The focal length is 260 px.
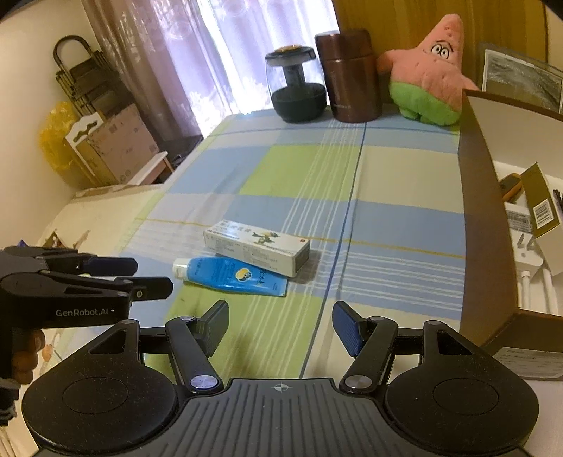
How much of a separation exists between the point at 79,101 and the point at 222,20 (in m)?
1.219

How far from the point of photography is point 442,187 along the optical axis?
12.16 inches

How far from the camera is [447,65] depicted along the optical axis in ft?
1.036

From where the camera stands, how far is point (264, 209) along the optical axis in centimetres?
37.4

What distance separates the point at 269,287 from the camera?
284mm

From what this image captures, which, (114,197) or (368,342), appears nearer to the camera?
(368,342)

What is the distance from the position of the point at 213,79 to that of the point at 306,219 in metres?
1.550

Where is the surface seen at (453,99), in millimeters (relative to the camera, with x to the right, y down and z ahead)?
(302, -253, 337)

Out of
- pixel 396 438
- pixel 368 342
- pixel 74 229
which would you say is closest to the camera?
pixel 396 438

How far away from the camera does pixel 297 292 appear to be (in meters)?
0.273

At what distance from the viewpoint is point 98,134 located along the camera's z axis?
117.4 centimetres

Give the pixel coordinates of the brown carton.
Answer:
(482, 225)

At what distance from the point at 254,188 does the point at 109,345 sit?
1.193 feet

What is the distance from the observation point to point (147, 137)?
1491mm

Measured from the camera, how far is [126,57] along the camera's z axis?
1364 millimetres

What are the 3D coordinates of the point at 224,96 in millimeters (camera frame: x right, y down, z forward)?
(-359, -946, 1482)

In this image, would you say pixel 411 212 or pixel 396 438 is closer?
pixel 396 438

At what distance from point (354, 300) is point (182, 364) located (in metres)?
0.211
